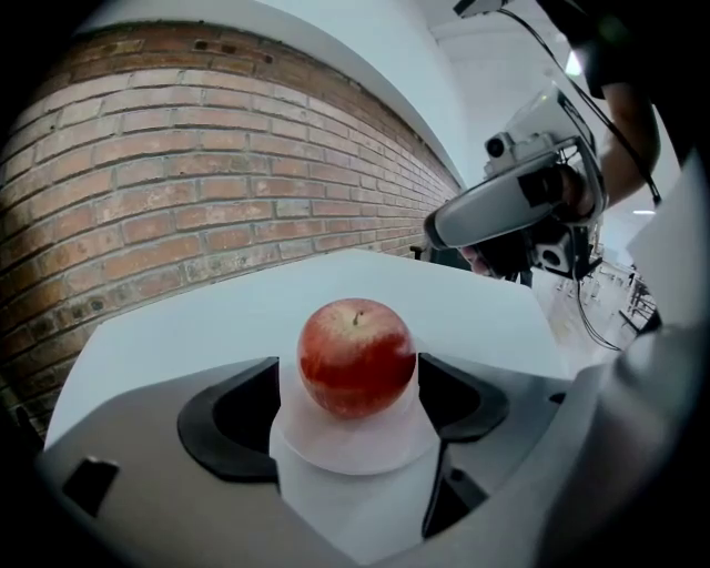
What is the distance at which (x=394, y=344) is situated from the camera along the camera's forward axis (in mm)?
102

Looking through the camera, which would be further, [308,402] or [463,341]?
[463,341]

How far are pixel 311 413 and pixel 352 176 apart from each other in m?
0.668

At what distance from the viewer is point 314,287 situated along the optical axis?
1.029 ft

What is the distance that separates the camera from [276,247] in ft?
1.391

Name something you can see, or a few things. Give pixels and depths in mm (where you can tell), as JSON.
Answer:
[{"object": "apple", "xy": [355, 355], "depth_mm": 79}, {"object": "plate", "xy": [355, 449]}]

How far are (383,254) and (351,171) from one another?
0.331 meters

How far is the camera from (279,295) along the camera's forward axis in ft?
0.933

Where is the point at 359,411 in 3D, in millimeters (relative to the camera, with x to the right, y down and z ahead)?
(3, 71, 79)

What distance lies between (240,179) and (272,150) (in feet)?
0.379

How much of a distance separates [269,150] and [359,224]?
416mm

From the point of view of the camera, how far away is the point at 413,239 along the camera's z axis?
1120 millimetres

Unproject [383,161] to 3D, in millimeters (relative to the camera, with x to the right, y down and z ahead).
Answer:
(132, -559, 670)

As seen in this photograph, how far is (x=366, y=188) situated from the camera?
634 millimetres

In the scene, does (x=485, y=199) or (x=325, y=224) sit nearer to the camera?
(x=485, y=199)

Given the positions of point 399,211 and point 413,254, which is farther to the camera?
point 413,254

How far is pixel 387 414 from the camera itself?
0.103 metres

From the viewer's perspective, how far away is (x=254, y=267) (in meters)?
0.390
